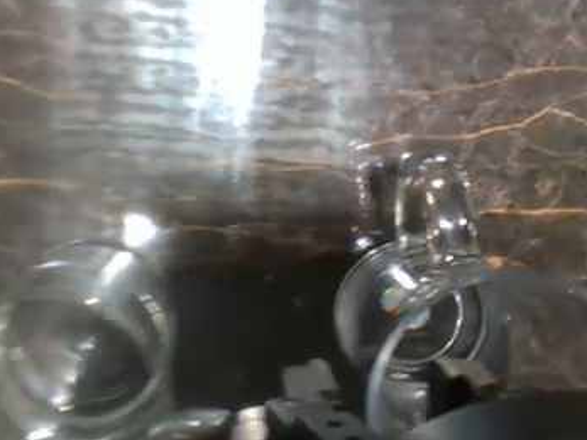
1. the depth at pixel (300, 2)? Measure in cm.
34.9cm.
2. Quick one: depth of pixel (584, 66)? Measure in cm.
It's about 36.7cm away.
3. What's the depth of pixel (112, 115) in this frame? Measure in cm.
Close to 34.8cm.
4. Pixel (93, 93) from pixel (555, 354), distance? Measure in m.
0.252m
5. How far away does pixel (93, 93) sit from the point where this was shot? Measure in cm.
That's 34.5cm.
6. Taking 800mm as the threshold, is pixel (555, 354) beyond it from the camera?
No.
